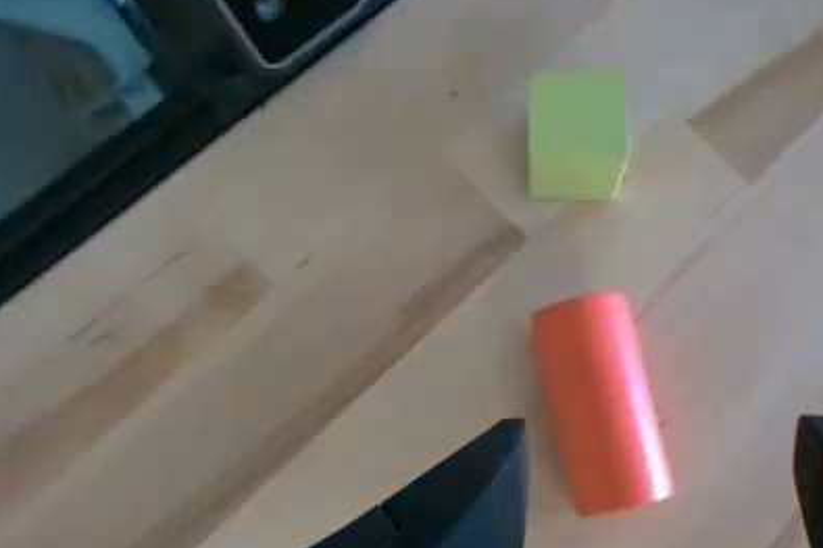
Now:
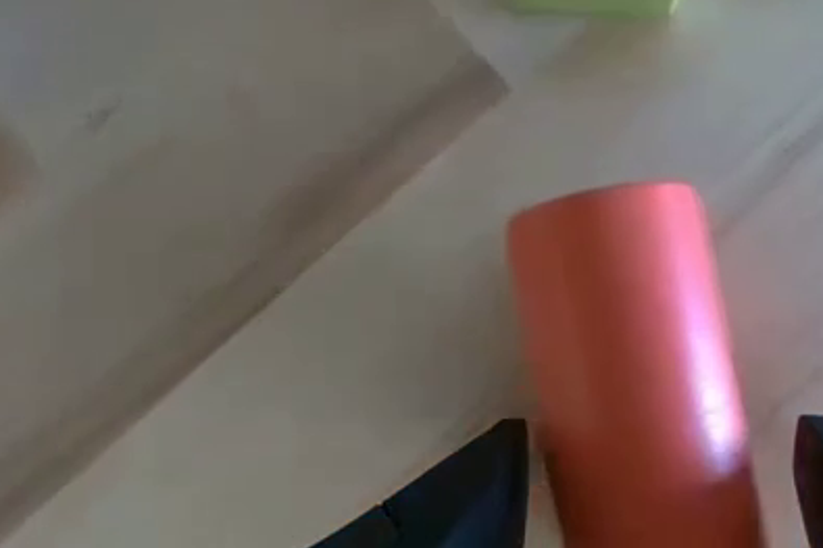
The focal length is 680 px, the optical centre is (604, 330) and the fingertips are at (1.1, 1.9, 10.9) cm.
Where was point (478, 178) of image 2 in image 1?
[511, 290]
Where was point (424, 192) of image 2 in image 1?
[481, 299]
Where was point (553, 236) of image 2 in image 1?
[554, 324]
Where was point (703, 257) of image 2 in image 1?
[632, 332]
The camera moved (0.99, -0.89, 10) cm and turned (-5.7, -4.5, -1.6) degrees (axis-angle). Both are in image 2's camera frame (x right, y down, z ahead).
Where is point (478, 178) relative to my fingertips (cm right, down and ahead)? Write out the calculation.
In image 1: (511, 290)
Lens distortion: small
Corrected for the turn = (511, 290) rotated by (5.7, 4.5, 1.6) degrees = (566, 220)
Parallax in x = 566 - 478 = 88 px
Pixels from centre = 566 - 604 = -38 px
Depth = (focal length · move right - pixels from centre · move ahead) / parallax = (680 · 0.99 - (-38) · 10) / 88 = (673.2 - (-380)) / 88 = 1053.2 / 88 = 12.0 cm
Right of the camera = (x - centre x) · depth / focal length = (478 - 604) · 12.0 / 680 = -2.2 cm
Down from the camera = (y - centre y) · depth / focal length = (178 - 330) · 12.0 / 680 = -2.7 cm
From the fingertips = (right, down, depth) - fingertips = (-2.2, -2.7, 12.0) - (1.1, 1.9, 10.9) = (-3.3, -4.6, 1.1) cm
Between the fingers? no
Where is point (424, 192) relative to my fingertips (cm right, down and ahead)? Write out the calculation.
In image 1: (481, 299)
Lens distortion: small
Corrected for the turn = (481, 299) rotated by (5.7, 4.5, 1.6) degrees = (536, 229)
Parallax in x = 536 - 424 = 112 px
Pixels from centre = 536 - 604 = -68 px
Depth = (focal length · move right - pixels from centre · move ahead) / parallax = (680 · 0.99 - (-68) · 10) / 112 = (673.2 - (-680)) / 112 = 1353.2 / 112 = 12.1 cm
Right of the camera = (x - centre x) · depth / focal length = (424 - 604) · 12.1 / 680 = -3.2 cm
Down from the camera = (y - centre y) · depth / focal length = (192 - 330) · 12.1 / 680 = -2.5 cm
From the fingertips = (right, down, depth) - fingertips = (-3.2, -2.5, 12.1) - (1.1, 1.9, 10.9) = (-4.3, -4.4, 1.2) cm
Between the fingers? no
